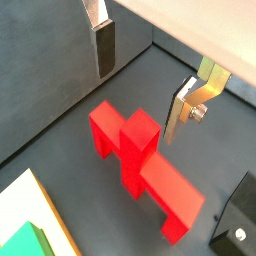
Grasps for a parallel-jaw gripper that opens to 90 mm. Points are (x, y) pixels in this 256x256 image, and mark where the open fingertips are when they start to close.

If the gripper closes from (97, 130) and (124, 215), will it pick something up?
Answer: No

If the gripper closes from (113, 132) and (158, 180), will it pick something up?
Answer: Yes

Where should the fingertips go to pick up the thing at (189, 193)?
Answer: [[111, 171], [169, 143]]

